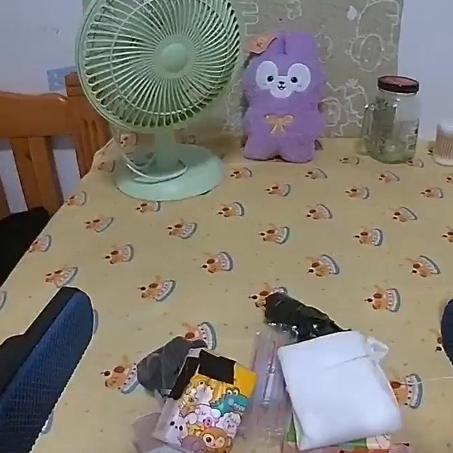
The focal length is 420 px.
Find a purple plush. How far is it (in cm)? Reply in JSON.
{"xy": [281, 83], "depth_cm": 68.1}
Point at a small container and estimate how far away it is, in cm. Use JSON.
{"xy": [391, 120], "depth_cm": 68.3}
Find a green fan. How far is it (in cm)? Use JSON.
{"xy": [159, 39], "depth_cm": 46.1}
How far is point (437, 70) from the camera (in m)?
0.754
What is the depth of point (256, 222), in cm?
54.2
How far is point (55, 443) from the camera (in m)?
0.243
